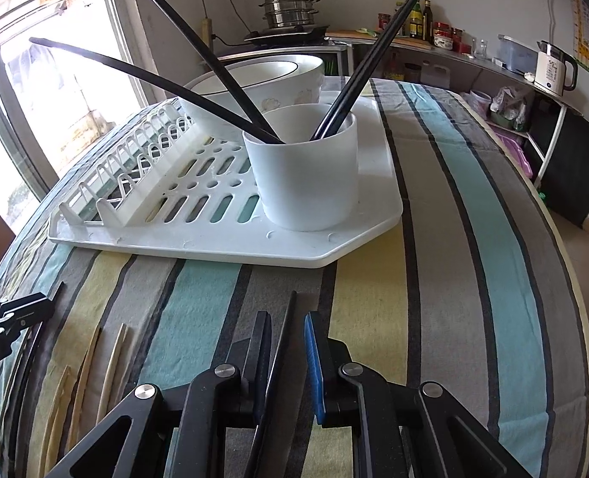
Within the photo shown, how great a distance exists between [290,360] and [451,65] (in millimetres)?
1546

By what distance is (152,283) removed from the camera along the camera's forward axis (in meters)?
0.164

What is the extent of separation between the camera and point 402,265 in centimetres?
15.4

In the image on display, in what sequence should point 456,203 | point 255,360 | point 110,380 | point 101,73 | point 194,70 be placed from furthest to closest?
point 101,73 > point 194,70 > point 456,203 > point 110,380 > point 255,360

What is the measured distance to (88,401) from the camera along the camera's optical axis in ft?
0.345

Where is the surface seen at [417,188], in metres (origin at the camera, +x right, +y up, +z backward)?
(0.103, 0.043, -0.200)

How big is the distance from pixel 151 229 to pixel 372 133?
22.0 cm

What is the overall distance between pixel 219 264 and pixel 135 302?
0.224ft

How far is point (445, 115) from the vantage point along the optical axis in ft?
0.983

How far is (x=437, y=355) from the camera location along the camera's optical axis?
0.376 ft

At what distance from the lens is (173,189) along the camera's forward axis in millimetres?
235

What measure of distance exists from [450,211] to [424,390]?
0.161m

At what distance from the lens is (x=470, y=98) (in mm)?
982

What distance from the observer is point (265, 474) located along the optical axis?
0.277ft

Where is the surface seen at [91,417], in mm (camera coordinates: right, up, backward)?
(-129, -112, -98)

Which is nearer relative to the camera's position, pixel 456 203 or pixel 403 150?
pixel 456 203

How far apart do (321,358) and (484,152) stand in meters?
0.300

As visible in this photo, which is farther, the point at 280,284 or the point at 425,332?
the point at 280,284

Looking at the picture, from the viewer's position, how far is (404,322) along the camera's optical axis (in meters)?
0.130

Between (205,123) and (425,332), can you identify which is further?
(205,123)

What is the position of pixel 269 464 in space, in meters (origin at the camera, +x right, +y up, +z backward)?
(-0.011, -0.105, -0.088)

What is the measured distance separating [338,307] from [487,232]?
13.6 centimetres

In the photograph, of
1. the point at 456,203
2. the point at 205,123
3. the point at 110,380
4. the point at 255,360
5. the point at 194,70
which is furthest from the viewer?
the point at 194,70
